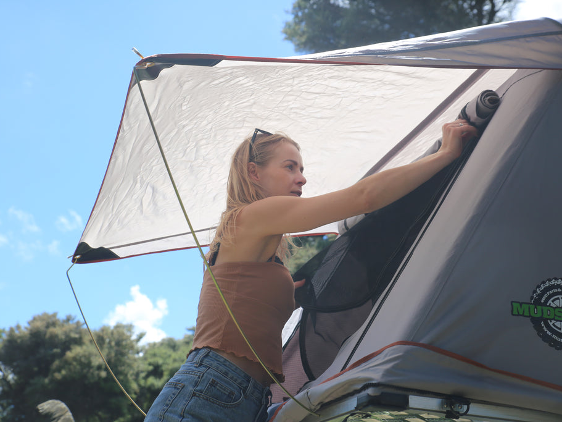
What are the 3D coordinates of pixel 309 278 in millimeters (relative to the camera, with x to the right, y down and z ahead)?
(120, 285, 2196)

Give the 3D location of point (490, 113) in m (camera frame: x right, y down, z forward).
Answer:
(0.71, -0.33, 1.75)

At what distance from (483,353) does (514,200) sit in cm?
46

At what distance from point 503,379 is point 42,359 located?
14.3m

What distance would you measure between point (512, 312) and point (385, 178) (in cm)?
53

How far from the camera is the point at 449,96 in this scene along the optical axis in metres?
2.57

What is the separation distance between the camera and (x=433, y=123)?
2702 mm

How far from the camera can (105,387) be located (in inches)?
490

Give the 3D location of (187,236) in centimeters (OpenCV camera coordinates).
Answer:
(-55, 15, 305)

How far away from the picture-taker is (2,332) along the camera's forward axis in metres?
15.8

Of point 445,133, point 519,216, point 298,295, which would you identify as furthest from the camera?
point 298,295

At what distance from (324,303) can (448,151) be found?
760 mm

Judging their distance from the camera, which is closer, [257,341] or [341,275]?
[257,341]

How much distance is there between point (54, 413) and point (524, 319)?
274 inches

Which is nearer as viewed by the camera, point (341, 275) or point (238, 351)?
point (238, 351)

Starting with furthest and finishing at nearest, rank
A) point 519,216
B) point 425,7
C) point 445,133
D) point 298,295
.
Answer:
point 425,7 → point 298,295 → point 445,133 → point 519,216

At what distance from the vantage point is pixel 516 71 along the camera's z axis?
190cm

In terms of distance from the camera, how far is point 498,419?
1395 mm

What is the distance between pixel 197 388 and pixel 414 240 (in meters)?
0.90

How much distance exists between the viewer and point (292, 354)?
2378mm

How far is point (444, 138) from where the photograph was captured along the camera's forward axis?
1.76m

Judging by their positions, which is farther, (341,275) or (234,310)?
(341,275)

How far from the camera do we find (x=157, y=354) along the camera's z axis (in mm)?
13694
